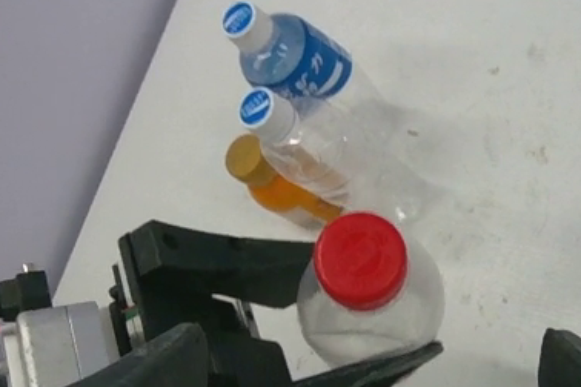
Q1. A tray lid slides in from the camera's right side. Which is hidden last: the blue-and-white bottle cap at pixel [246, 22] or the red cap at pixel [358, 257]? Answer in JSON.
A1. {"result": "the blue-and-white bottle cap"}

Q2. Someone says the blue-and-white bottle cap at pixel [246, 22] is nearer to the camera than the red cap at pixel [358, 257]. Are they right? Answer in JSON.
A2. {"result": "no"}

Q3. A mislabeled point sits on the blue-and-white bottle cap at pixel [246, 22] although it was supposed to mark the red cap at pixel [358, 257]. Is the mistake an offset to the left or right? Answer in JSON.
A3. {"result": "left"}

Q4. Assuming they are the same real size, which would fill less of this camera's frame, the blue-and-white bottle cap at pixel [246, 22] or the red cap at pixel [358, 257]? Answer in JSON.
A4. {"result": "the blue-and-white bottle cap"}

